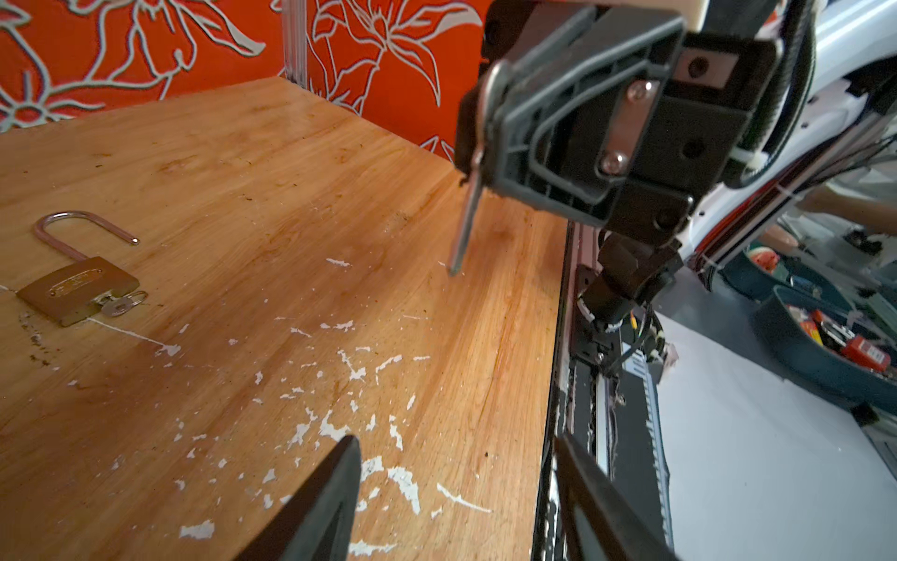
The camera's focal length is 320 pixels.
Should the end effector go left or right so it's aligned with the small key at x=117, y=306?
left

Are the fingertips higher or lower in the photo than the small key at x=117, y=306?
lower

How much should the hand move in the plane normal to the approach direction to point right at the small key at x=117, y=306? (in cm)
left: 29.7, down: 6.4

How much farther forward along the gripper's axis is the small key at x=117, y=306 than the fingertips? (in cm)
17.7

